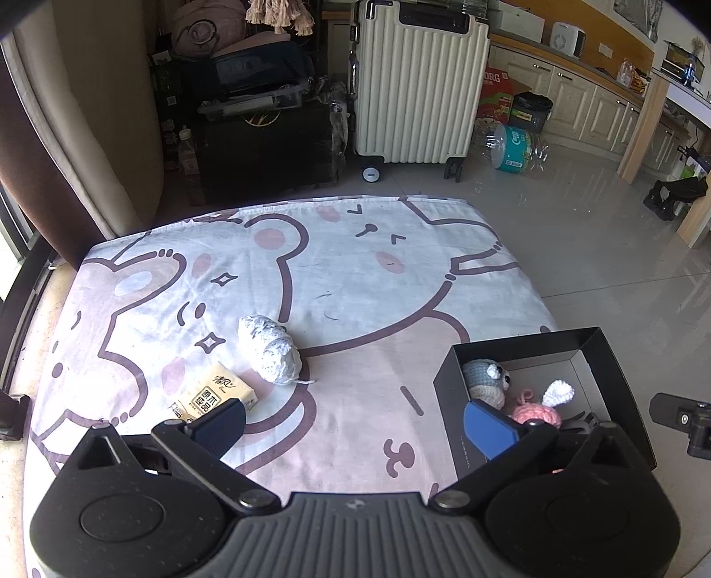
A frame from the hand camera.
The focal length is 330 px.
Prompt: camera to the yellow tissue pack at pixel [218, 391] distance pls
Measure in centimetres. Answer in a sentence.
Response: From the viewpoint of this photo, the yellow tissue pack at pixel [218, 391] is 28.8 centimetres away.

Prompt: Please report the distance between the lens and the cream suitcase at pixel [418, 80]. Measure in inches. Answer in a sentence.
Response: From the lens, the cream suitcase at pixel [418, 80] is about 26.8 inches away.

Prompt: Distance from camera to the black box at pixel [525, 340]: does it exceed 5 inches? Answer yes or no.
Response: yes

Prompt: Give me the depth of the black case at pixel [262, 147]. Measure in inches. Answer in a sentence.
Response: The range from the camera to the black case at pixel [262, 147] is 27.8 inches.

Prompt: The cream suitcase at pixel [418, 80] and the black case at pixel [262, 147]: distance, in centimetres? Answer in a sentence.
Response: The actual distance between the cream suitcase at pixel [418, 80] and the black case at pixel [262, 147] is close to 44.0 centimetres.

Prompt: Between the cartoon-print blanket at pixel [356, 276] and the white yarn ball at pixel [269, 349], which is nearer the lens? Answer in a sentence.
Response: Between the white yarn ball at pixel [269, 349] and the cartoon-print blanket at pixel [356, 276], the one more in the foreground is the white yarn ball.

